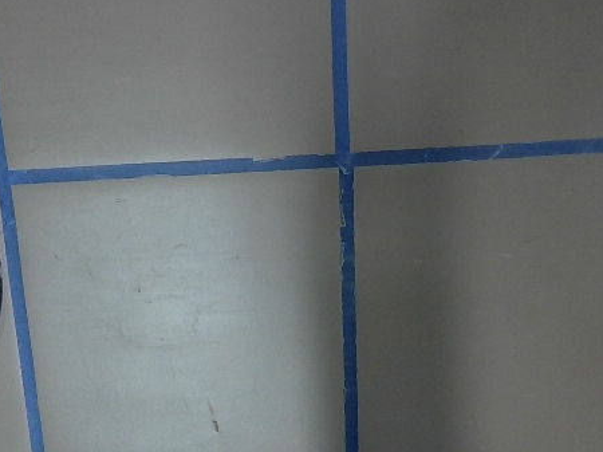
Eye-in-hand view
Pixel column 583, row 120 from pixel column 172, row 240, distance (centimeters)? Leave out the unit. 29.4
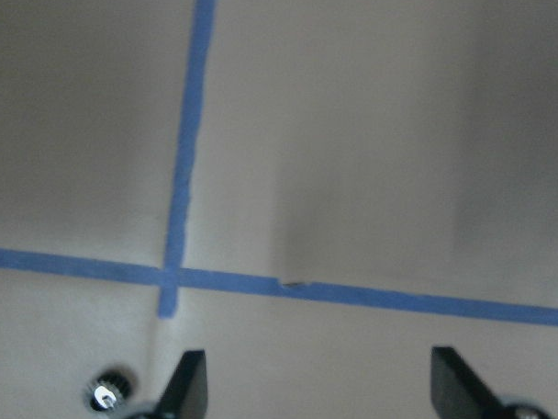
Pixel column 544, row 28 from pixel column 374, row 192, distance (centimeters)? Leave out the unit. 11.7
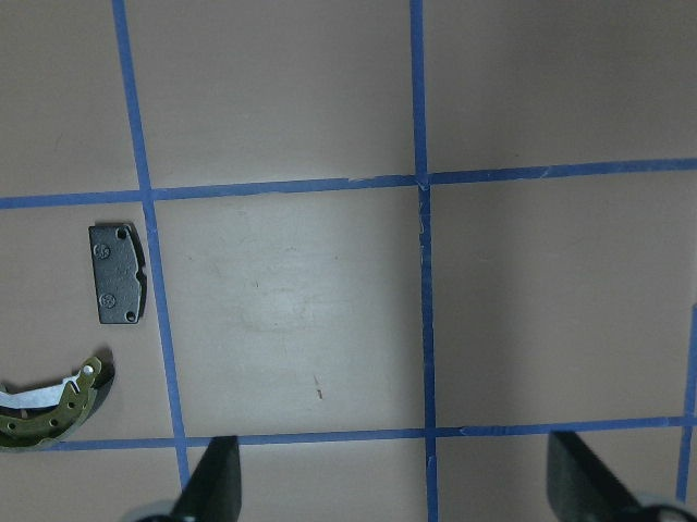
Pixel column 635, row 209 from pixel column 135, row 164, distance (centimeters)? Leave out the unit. 43.1
